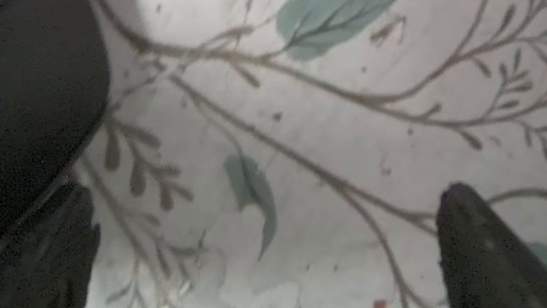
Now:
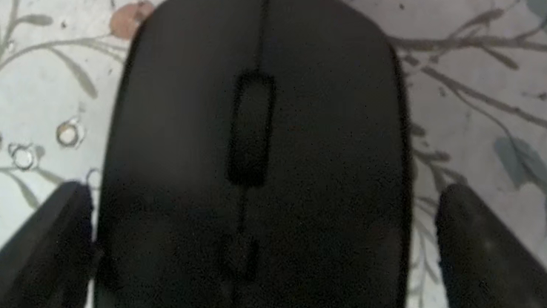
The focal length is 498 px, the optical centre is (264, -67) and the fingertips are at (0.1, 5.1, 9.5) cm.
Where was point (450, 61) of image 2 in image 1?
[197, 71]
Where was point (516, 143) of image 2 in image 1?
[247, 162]
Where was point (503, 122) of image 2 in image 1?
[238, 139]
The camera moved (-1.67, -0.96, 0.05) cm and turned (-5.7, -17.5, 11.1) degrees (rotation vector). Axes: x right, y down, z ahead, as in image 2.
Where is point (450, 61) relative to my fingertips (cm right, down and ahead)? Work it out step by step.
Match in image 1: (197, 71)
Lens distortion: small
Corrected for the turn = (197, 71) rotated by (5.7, 17.5, -11.1) degrees = (372, 16)
Parallax in x = 372 − 450 = -78 px
Pixels from centre = 372 − 264 = 108 px
Depth = (focal length × move right − pixels from centre × move ahead) / parallax = (498 × (-1.67) − 108 × 0.05) / (-78) = (-831.66 − 5.4) / (-78) = -837.06 / (-78) = 10.7 cm
Right of the camera ≈ 4.0 cm
Down from the camera ≈ 2.6 cm
Offset = (right, down, depth) − fingertips = (4.0, 2.6, 10.7) − (0.1, 5.1, 9.5) = (3.9, -2.5, 1.2) cm
If I closed now, would that point be between the fingertips? no
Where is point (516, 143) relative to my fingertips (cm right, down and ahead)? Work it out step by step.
Match in image 1: (247, 162)
Lens distortion: small
Corrected for the turn = (247, 162) rotated by (5.7, 17.5, -11.1) degrees = (440, 98)
Parallax in x = 440 − 516 = -76 px
Pixels from centre = 440 − 264 = 176 px
Depth = (focal length × move right − pixels from centre × move ahead) / parallax = (498 × (-1.67) − 176 × 0.05) / (-76) = (-831.66 − 8.8) / (-76) = -840.46 / (-76) = 11.1 cm
Right of the camera ≈ 5.6 cm
Down from the camera ≈ 4.4 cm
Offset = (right, down, depth) − fingertips = (5.6, 4.4, 11.1) − (0.1, 5.1, 9.5) = (5.5, -0.7, 1.6) cm
If I closed now, would that point be between the fingertips? no
